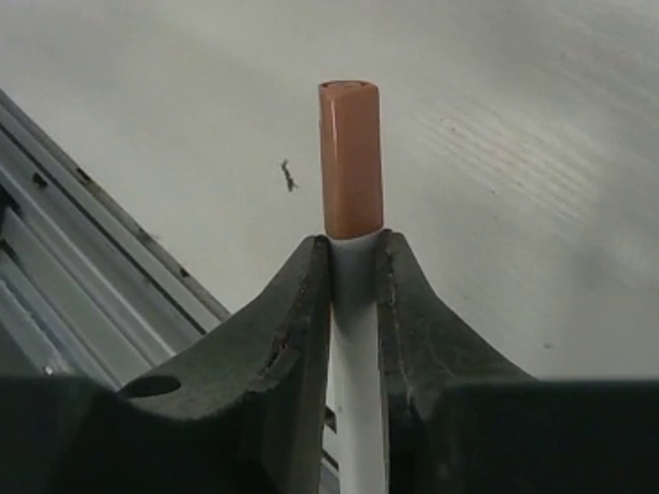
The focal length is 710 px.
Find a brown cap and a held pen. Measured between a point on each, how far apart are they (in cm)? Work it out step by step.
Brown cap: at (350, 158), depth ≈ 13.7 cm
Held pen: at (364, 441), depth ≈ 4.4 cm
Difference in the image plane ≈ 1.8 cm
Depth difference = 13.7 - 4.4 = 9.3 cm
Distance = √(difference in the image plane² + depth difference²) = √(1.8² + 9.3²) = 9.5 cm
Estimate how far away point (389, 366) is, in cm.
8.1
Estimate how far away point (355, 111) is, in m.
0.136
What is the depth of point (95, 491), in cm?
3.2
